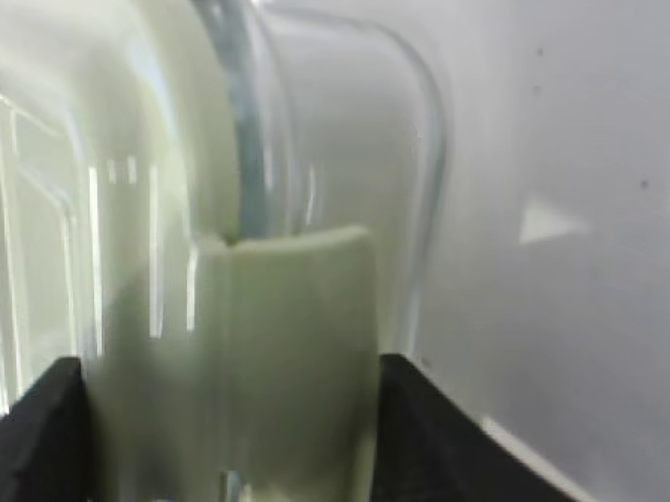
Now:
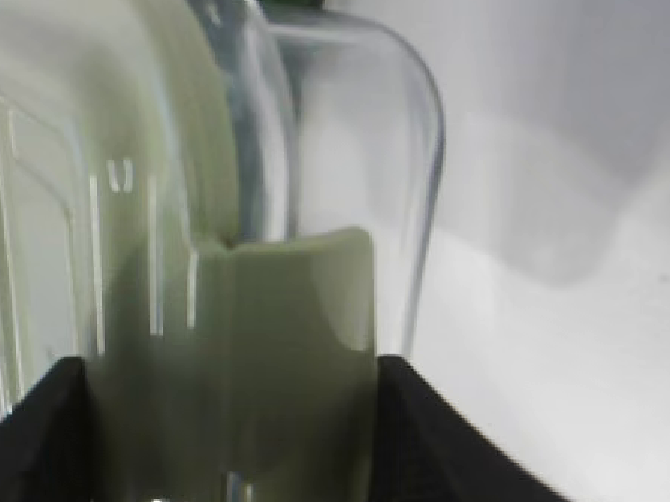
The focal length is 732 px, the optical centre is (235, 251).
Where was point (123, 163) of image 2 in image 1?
moved
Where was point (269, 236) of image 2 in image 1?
moved
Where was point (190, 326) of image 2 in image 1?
moved
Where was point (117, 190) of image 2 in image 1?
moved
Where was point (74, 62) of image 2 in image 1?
moved
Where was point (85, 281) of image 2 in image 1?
moved
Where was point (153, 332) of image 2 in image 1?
moved
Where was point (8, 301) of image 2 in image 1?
moved
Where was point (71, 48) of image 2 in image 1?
moved
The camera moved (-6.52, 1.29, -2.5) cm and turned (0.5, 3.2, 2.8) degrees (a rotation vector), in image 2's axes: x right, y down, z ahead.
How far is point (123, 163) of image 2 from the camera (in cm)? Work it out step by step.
Match in image 1: it moved, so can't triangulate
Depth by eye ≈ 9.3 cm
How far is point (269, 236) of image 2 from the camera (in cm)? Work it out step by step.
Match in image 1: it moved, so can't triangulate
Depth by eye ≈ 9.4 cm
